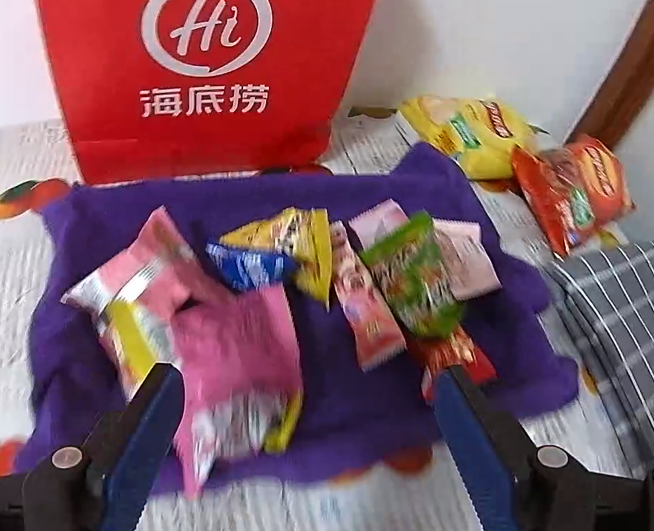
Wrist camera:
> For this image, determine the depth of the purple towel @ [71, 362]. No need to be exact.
21 centimeters
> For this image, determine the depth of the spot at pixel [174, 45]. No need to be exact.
24 centimeters
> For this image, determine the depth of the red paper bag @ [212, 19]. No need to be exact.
23 centimeters
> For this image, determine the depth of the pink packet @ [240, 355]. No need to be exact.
20 centimeters
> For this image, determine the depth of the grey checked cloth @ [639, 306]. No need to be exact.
35 centimeters
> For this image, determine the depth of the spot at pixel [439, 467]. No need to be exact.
25 centimeters
